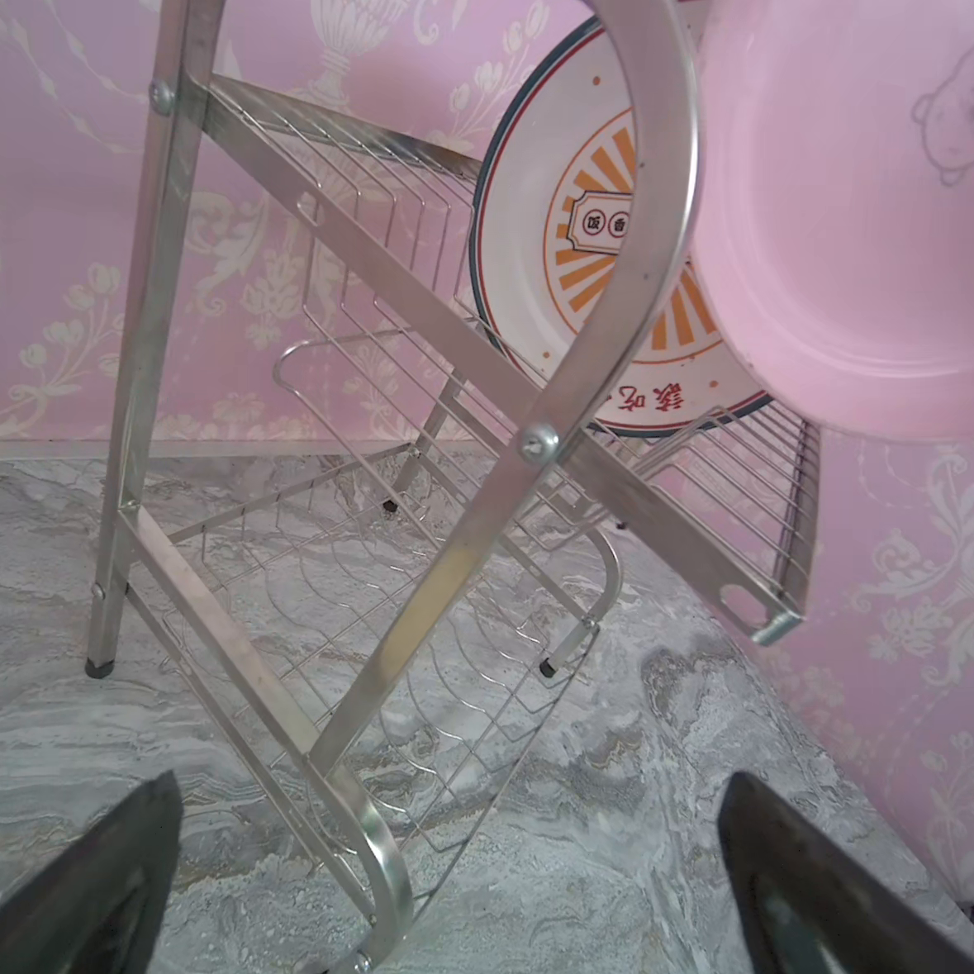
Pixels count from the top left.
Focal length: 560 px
<question>is the pink plate @ [971, 232] too far away for the fingertips if they can only reach 12 cm? Answer yes or no.</question>
<answer>yes</answer>
<question>From the camera's point of view, does the pink plate @ [971, 232] need to move closer or farther to get to the cream plate @ [552, 204]?</question>
<answer>farther</answer>
<question>To reach the pink plate @ [971, 232], does the cream plate @ [552, 204] need to go left or right, judging by the image?</question>
<answer>right</answer>
